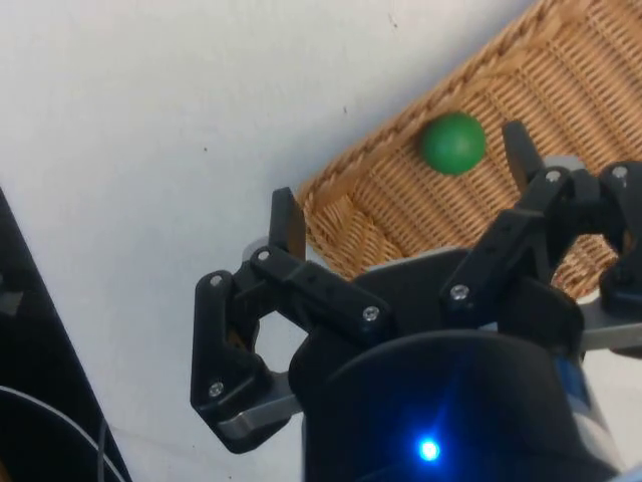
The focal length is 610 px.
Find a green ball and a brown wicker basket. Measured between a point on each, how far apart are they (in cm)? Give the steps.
Green ball: at (453, 140), depth ≈ 40.0 cm
Brown wicker basket: at (560, 72), depth ≈ 41.2 cm
Offset in the image plane ≈ 8.7 cm
Depth offset = 41.2 − 40.0 = 1.2 cm
Distance = √(offset in the image plane² + depth offset²) = √(8.7² + 1.2²) = 8.8 cm
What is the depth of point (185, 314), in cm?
57.8
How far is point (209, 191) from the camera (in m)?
0.500
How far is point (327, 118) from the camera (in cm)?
45.4
